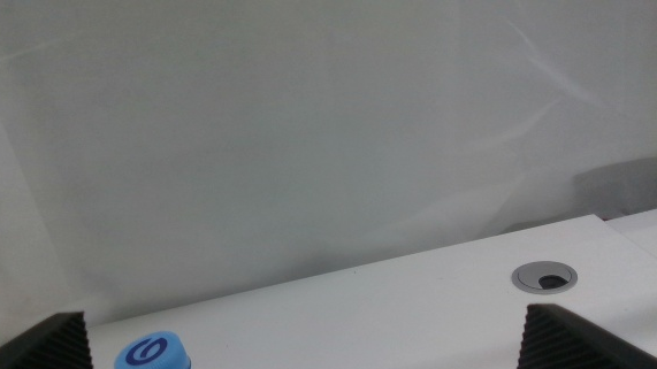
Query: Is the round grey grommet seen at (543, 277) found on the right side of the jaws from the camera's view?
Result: yes
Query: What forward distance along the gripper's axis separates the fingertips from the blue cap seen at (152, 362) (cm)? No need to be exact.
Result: Roughly 9 cm.
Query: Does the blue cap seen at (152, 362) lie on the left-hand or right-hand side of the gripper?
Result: Looks like left.
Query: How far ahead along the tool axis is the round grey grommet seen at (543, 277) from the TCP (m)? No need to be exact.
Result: 0.33 m.
